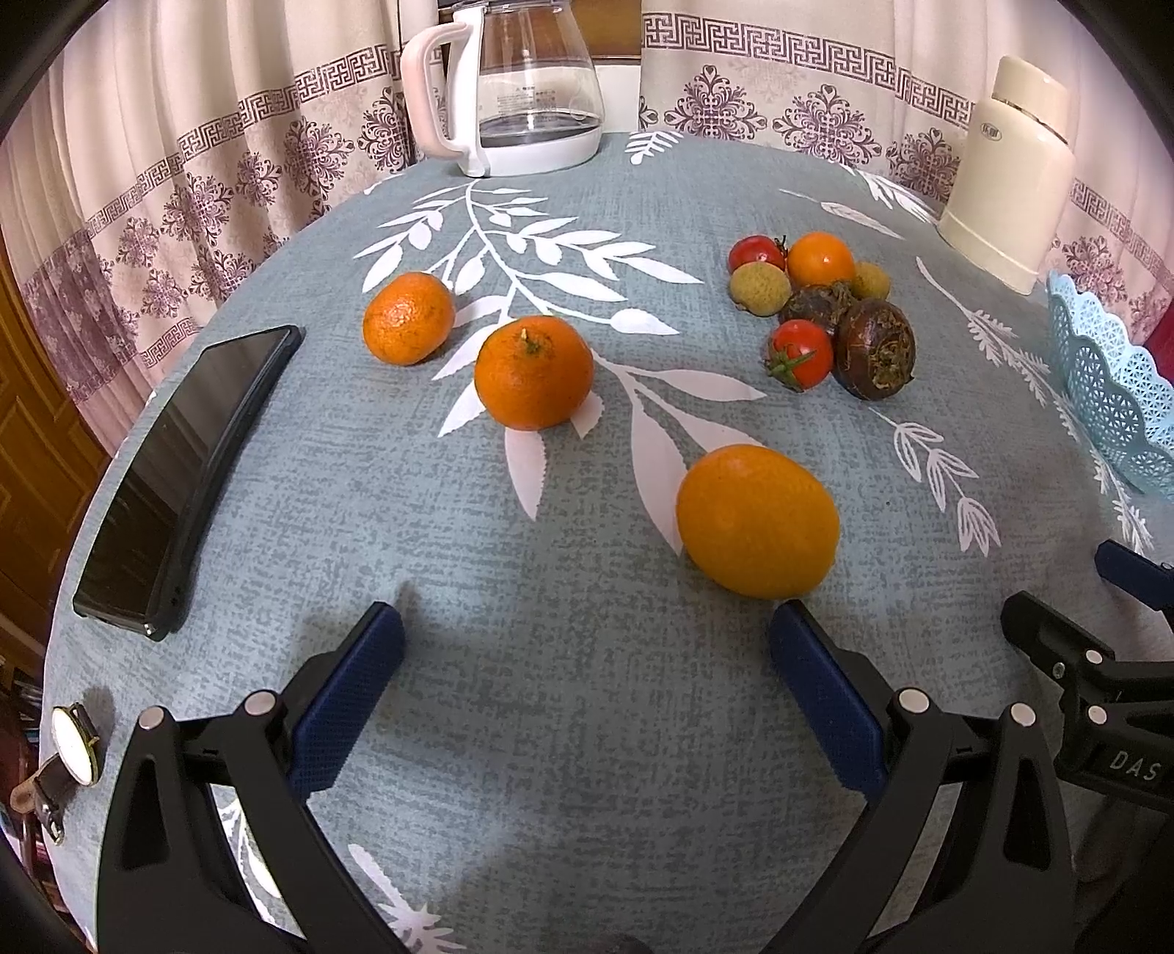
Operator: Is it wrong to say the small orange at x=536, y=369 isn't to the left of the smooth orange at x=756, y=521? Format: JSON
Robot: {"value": "yes"}
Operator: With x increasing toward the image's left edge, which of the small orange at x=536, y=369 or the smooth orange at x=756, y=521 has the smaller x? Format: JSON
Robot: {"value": "the smooth orange"}
